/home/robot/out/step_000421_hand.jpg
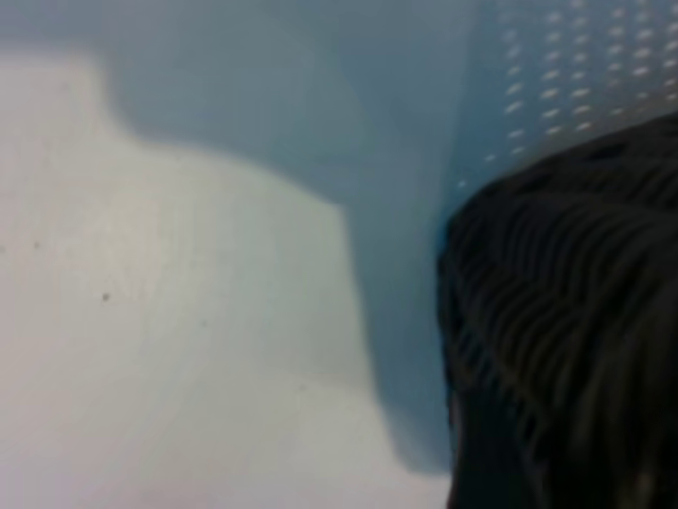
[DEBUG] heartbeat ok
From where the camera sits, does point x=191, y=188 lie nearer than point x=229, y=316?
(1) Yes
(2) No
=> 1
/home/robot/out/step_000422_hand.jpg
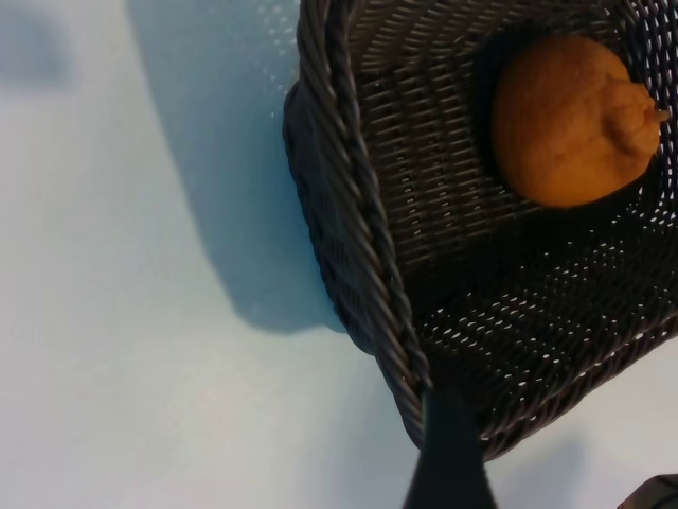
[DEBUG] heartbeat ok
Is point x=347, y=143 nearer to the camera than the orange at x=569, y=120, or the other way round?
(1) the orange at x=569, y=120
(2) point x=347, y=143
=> 2
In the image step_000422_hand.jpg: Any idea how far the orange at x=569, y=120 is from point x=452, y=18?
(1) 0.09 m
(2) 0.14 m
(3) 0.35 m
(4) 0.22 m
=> 1
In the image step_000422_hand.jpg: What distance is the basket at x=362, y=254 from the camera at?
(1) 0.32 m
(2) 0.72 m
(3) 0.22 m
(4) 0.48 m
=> 3
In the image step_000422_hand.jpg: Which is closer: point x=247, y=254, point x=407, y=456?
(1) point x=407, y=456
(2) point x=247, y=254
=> 2
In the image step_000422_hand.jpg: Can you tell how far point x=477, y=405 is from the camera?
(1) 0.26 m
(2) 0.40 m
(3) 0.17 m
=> 1
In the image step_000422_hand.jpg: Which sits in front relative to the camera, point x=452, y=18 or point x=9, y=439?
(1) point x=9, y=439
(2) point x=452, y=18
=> 1
